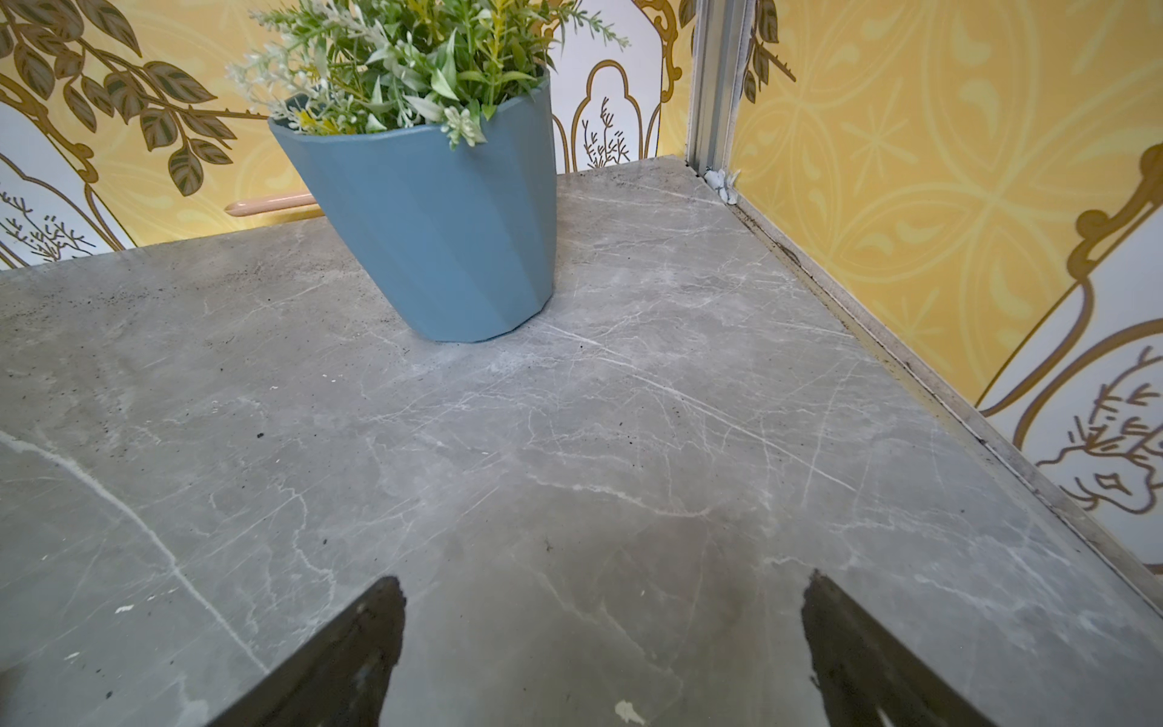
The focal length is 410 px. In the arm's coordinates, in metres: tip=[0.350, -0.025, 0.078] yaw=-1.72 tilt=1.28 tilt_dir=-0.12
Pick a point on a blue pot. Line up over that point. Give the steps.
Blue pot: at (434, 240)
Spot straight below the gripper: (609, 680)
Gap right in the picture ≈ -0.083 m
Gap up in the picture ≈ 0.153 m
Picture right, in the arm's axes = (cos(yaw), sin(yaw)) = (cos(-1.72), sin(-1.72)) = (-0.149, -0.989)
Picture up, in the arm's axes = (-sin(yaw), cos(yaw)) = (0.989, -0.149)
Move = gap right × picture right + gap up × picture up = -0.083 × (-0.149, -0.989) + 0.153 × (0.989, -0.149) = (0.164, 0.059) m
Target = tip + move = (0.350, -0.025) + (0.164, 0.059) = (0.514, 0.034) m
Distance to move = √(0.164² + 0.059²) = 0.174 m
Lined up already (within 0.02 m)? 0.174 ≥ 0.02, so no
